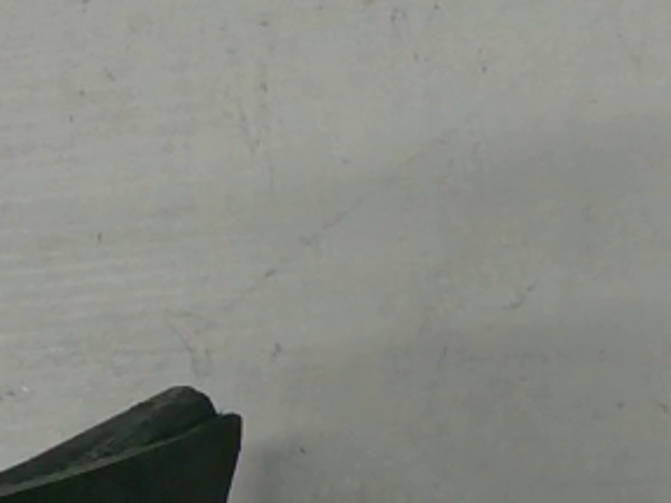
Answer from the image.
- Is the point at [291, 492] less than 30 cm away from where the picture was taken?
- Yes.
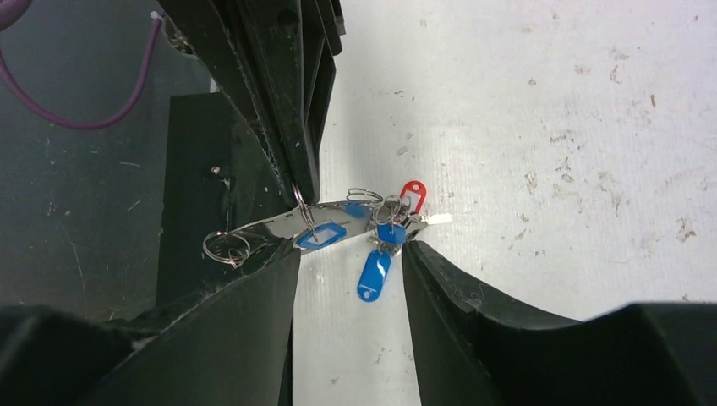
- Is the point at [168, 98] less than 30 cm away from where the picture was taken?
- No.
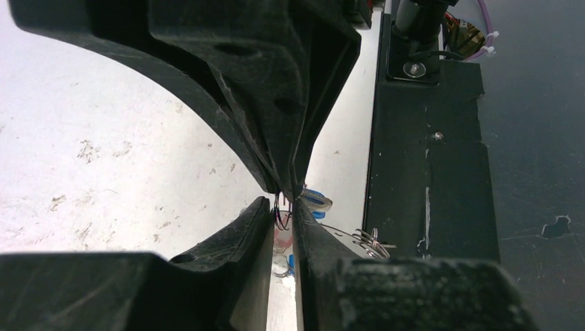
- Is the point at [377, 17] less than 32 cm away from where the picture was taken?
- No.
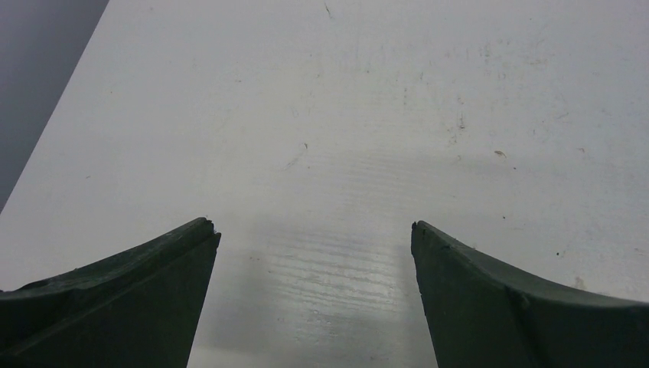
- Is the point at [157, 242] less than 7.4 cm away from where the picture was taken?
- No.
